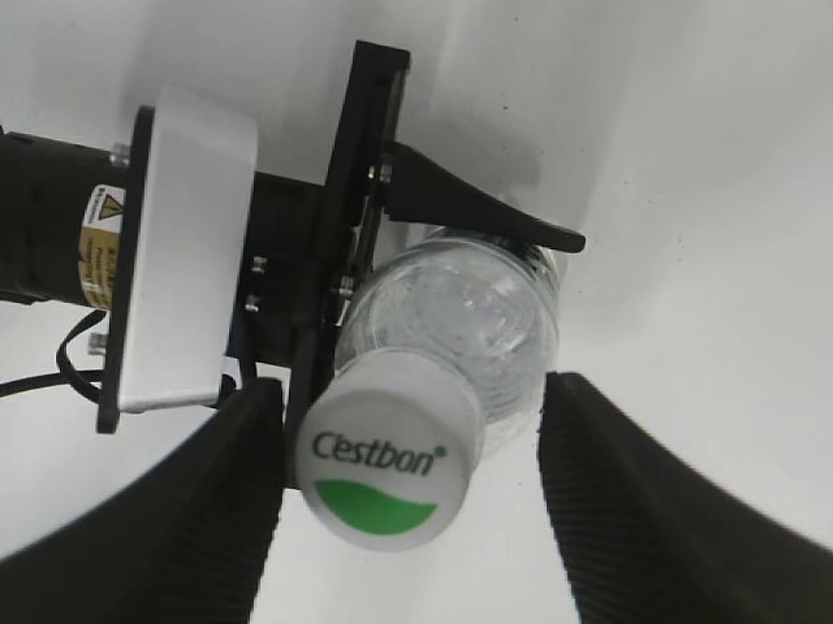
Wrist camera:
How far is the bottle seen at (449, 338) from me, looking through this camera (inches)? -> The bottle seen at (449, 338) sits about 5.8 inches away.
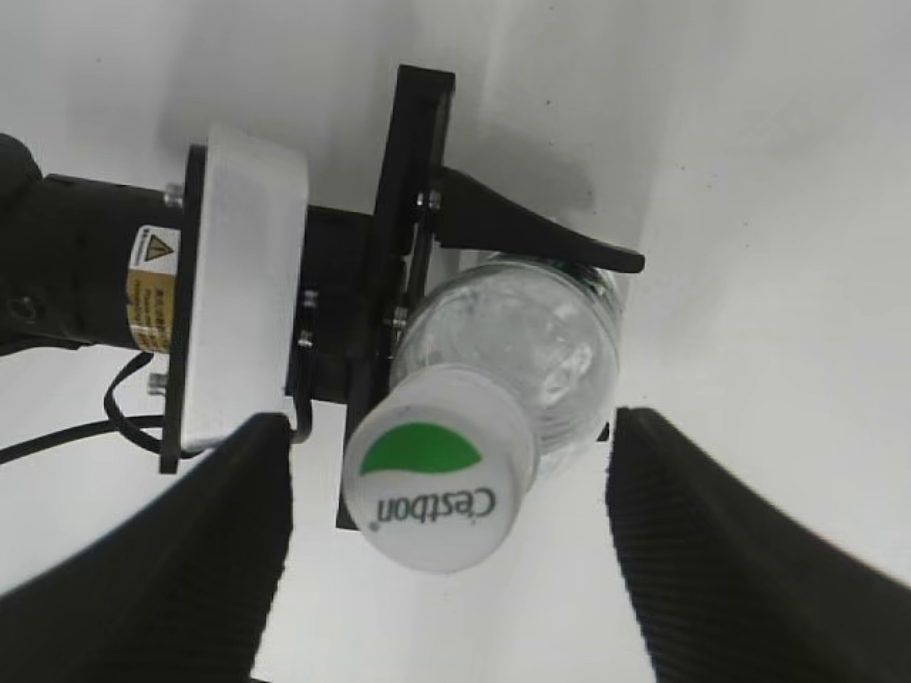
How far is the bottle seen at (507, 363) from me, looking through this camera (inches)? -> The bottle seen at (507, 363) sits about 6.3 inches away.
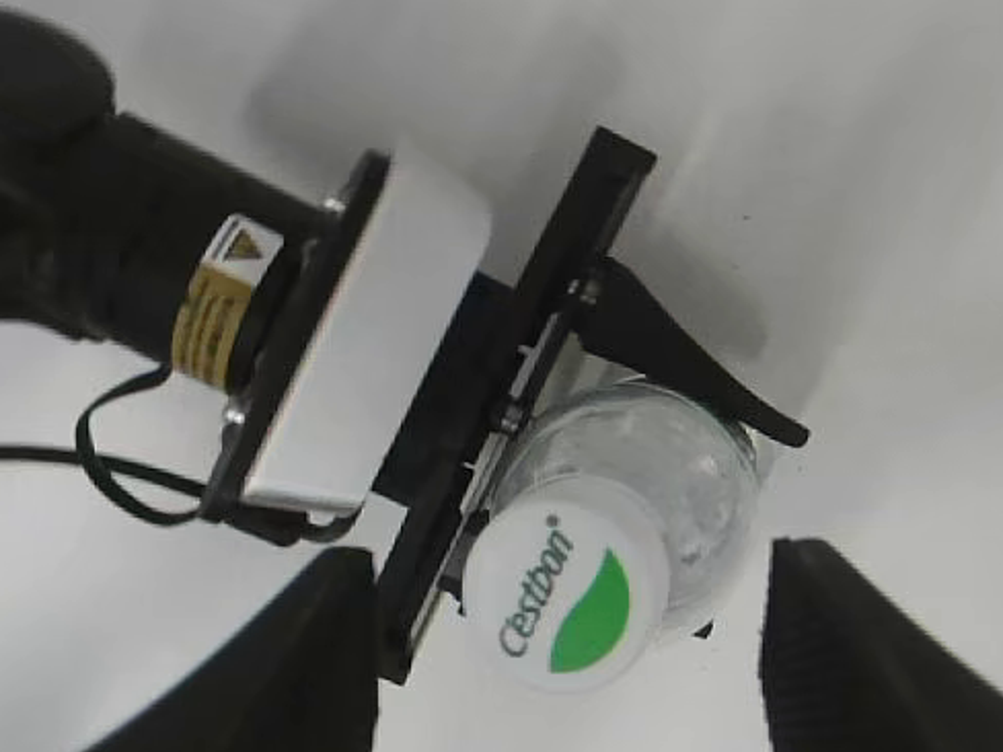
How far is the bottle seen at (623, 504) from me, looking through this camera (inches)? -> The bottle seen at (623, 504) sits about 5.7 inches away.
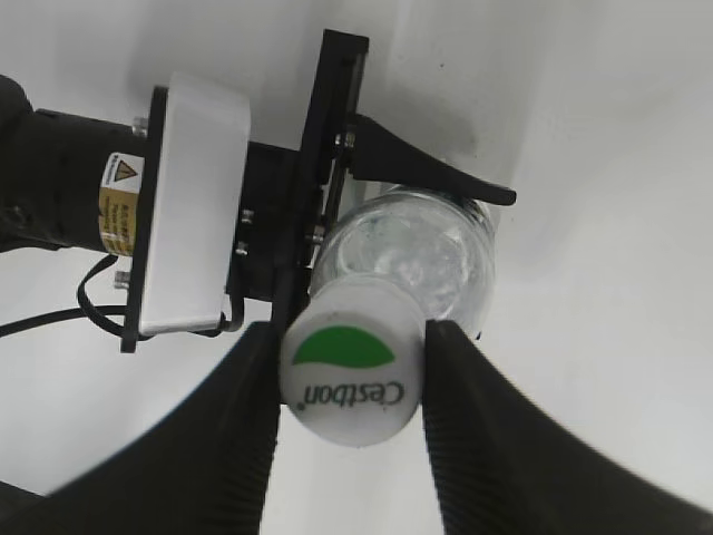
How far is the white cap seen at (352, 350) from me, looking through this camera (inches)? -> The white cap seen at (352, 350) sits about 4.0 inches away.
